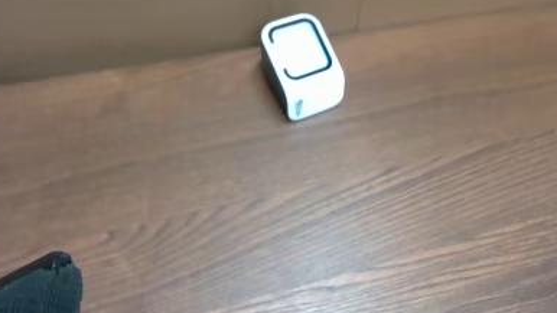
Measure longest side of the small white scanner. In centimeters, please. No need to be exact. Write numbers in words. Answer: fourteen centimetres
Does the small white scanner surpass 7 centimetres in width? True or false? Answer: true
